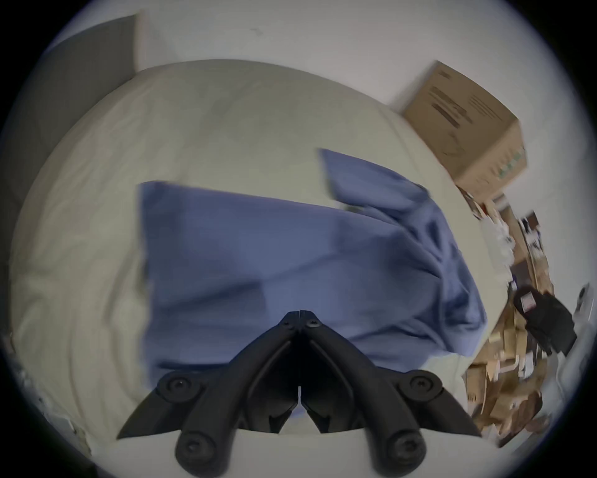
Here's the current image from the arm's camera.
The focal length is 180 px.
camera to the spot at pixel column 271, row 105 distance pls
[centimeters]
Approximately 28.8 cm.
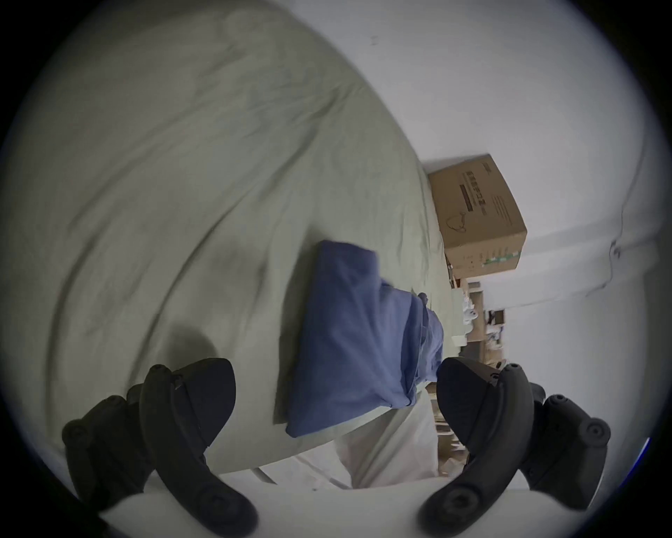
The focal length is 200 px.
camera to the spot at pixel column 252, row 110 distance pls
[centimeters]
Approximately 13.1 cm.
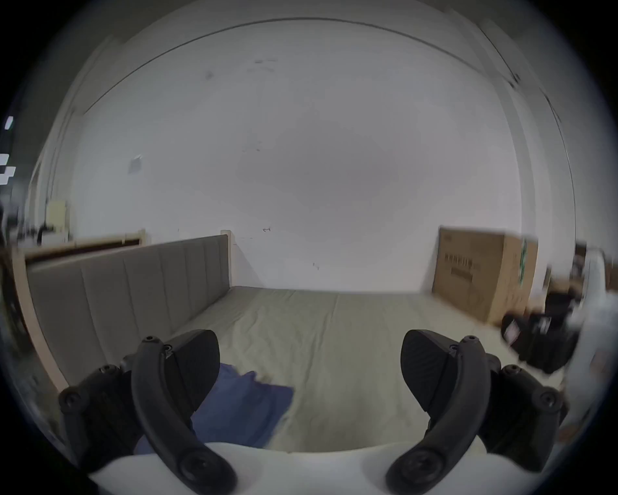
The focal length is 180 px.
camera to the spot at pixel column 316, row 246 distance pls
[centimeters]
Approximately 118.6 cm.
